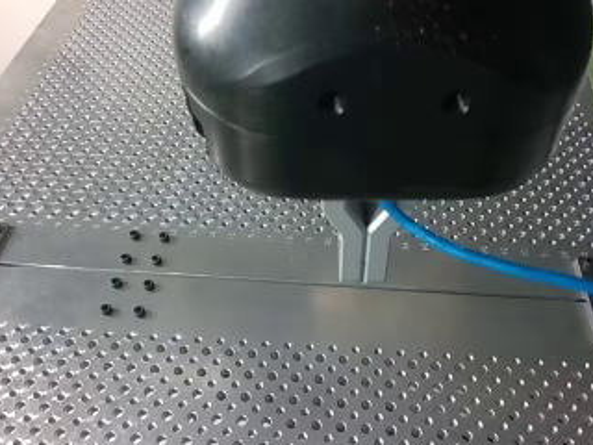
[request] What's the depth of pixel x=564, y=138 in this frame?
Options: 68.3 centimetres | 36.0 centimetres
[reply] 68.3 centimetres
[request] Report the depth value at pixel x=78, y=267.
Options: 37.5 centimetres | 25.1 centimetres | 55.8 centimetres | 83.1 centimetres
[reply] 55.8 centimetres
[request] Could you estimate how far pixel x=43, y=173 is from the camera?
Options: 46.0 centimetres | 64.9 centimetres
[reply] 64.9 centimetres
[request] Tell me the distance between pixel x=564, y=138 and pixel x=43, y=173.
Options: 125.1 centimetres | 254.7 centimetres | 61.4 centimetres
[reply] 61.4 centimetres
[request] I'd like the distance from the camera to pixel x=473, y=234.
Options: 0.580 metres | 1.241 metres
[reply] 0.580 metres
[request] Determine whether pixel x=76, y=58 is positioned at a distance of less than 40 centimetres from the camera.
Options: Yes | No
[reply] No
